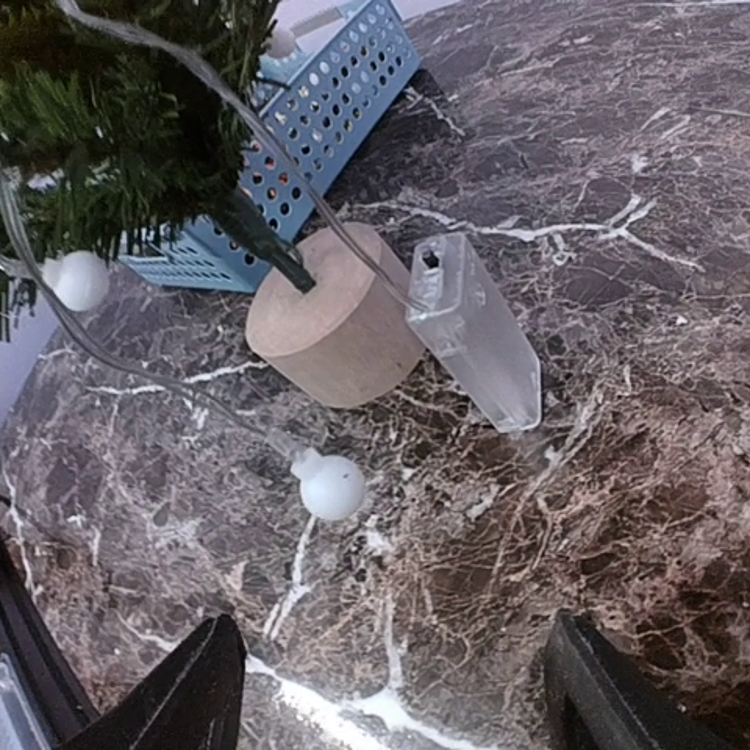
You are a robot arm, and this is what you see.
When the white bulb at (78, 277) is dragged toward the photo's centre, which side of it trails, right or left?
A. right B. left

B.

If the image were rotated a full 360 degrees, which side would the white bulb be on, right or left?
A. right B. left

B.

